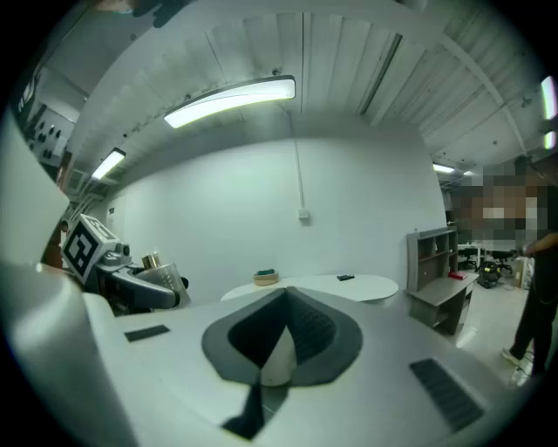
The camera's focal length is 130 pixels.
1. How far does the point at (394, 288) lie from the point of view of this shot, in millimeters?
624 mm.
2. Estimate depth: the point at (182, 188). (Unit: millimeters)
I'd estimate 1403 mm.
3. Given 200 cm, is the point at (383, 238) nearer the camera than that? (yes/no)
Yes.
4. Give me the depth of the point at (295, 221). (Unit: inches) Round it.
It's 48 in away.
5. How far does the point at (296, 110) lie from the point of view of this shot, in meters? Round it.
Looks like 1.32 m.
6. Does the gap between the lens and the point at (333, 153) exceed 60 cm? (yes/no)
Yes.
